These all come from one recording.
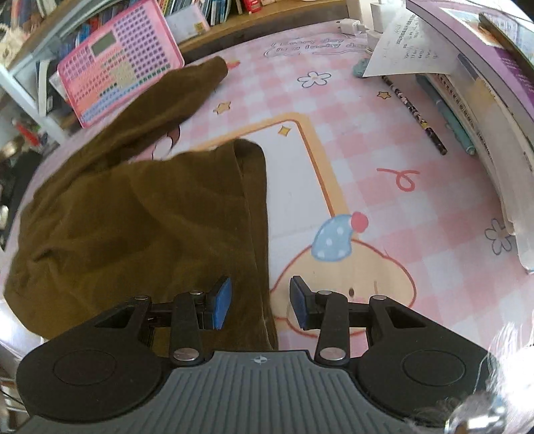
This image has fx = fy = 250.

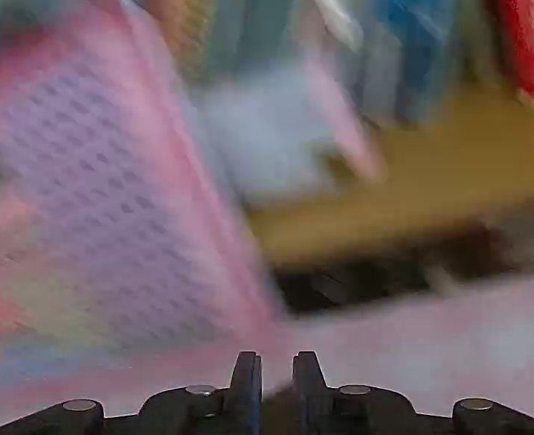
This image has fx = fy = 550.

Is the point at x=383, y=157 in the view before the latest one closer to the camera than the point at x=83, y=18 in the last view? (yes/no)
Yes.
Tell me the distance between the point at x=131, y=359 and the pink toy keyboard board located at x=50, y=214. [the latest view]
10.8 centimeters.
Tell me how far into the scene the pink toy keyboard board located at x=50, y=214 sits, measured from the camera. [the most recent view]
32.9 centimeters.
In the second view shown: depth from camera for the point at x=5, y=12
24.9 centimeters.
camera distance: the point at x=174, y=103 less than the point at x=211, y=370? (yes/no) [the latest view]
Yes.
